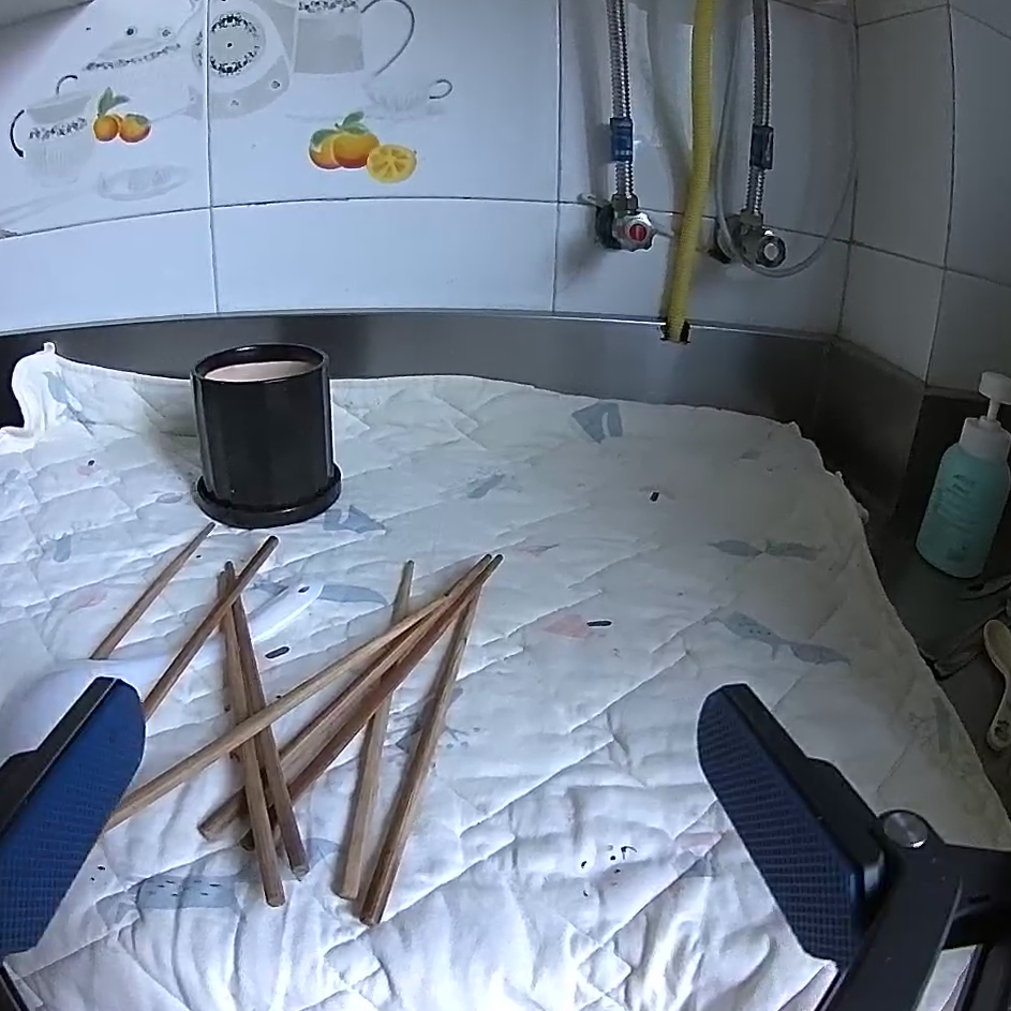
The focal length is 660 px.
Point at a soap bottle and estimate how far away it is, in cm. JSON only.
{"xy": [966, 489], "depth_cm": 37.1}
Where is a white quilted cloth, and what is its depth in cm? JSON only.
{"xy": [607, 639], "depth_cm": 34.6}
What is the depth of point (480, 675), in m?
0.324
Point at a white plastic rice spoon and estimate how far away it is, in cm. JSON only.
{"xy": [39, 703], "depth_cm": 28.2}
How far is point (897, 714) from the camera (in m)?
0.272
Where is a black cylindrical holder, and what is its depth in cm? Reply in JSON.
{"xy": [266, 435], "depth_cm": 43.9}
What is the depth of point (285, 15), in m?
0.481
